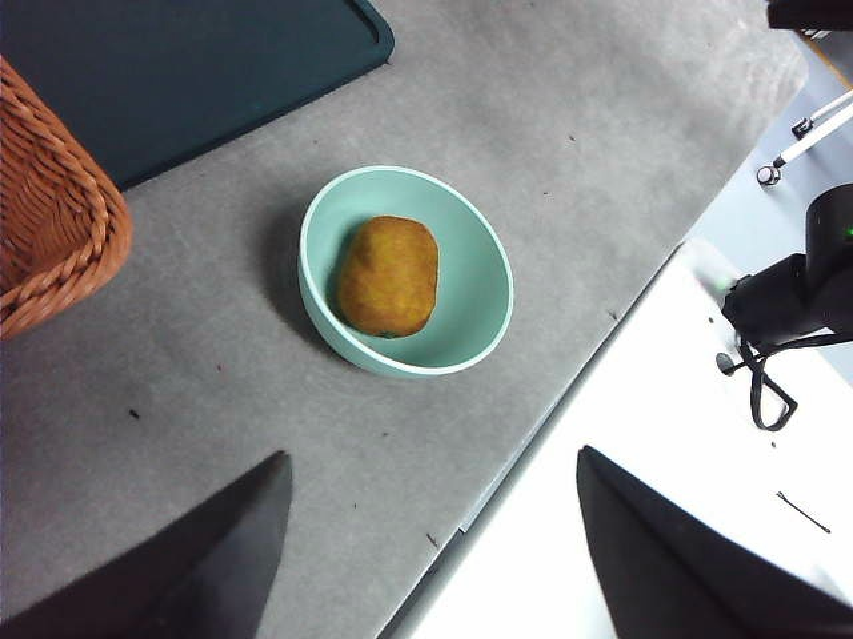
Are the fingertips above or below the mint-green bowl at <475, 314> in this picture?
In the picture, the fingertips are below the mint-green bowl at <475, 314>.
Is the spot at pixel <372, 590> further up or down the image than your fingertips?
The spot at pixel <372, 590> is further down in the image.
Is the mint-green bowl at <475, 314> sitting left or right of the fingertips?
Right, I think.
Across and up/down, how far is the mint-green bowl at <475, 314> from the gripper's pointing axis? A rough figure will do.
It's 2 centimetres to the right and 5 centimetres down.
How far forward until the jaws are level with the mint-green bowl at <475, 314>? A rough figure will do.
Roughly 22 centimetres.
